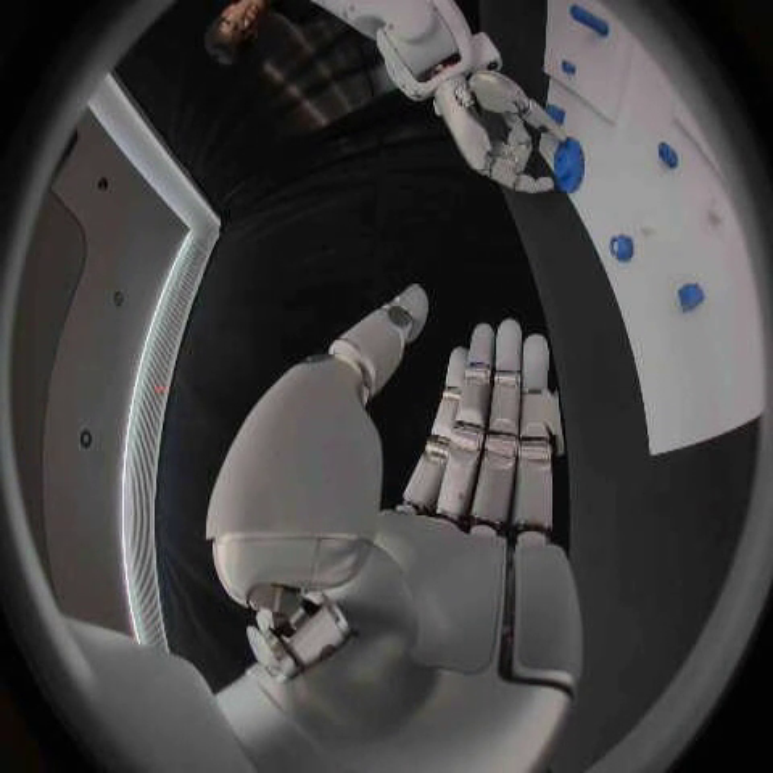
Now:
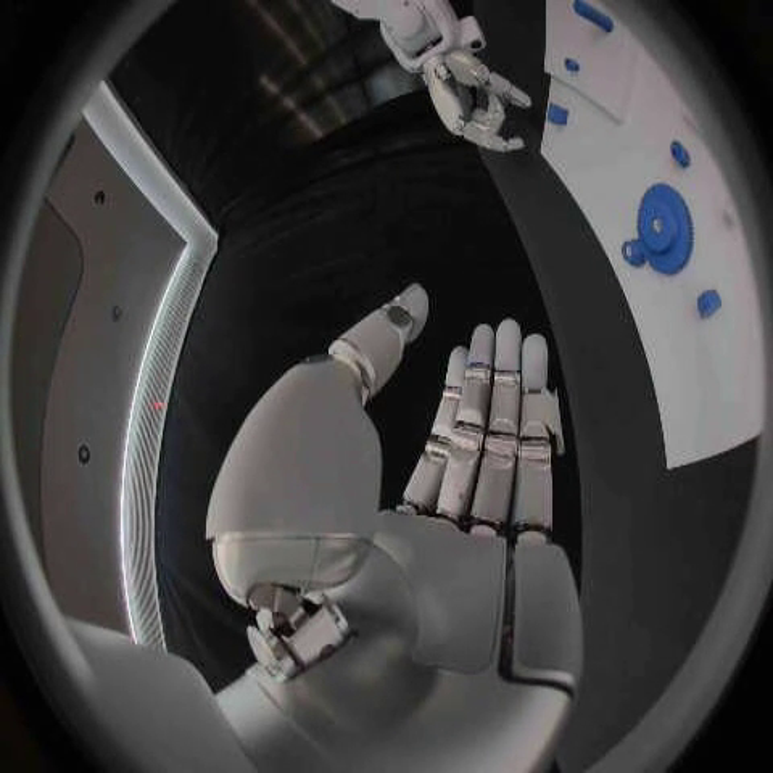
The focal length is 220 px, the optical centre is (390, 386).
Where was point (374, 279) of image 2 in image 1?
[375, 269]
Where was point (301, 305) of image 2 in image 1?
[303, 292]
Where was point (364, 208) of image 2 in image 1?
[367, 198]
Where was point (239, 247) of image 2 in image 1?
[241, 233]
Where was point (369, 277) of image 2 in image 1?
[370, 267]
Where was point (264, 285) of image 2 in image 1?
[266, 272]
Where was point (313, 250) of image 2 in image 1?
[315, 238]
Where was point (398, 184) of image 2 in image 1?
[401, 175]
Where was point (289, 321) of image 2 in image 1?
[290, 308]
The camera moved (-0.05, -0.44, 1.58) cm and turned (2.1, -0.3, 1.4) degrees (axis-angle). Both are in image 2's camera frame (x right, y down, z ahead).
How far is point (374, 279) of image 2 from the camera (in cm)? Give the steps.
Match in image 1: (375, 269)
Lens distortion: too large to triangulate
Estimated depth ≈ 71.6 cm
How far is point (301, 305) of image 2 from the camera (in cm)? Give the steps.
Match in image 1: (303, 292)
Lens distortion: too large to triangulate
Estimated depth ≈ 75.1 cm
